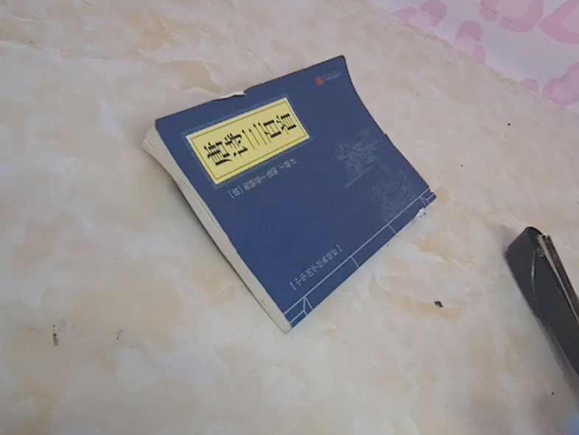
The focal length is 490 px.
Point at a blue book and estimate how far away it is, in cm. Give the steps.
Position in the image: (288, 183)
Edge pixels: (237, 94), (362, 264)
Size in pixels = √((362 - 237)² + (264 - 94)²) = 211 px
Physical size ≈ 12.8 cm
Depth = focal length · physical size / size in pixels = 490 · 12.8 / 211 = 29.7 cm
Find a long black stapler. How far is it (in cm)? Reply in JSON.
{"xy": [572, 322], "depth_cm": 36.4}
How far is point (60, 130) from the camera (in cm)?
27.5
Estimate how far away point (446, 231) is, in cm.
38.9
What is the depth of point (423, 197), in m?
0.382
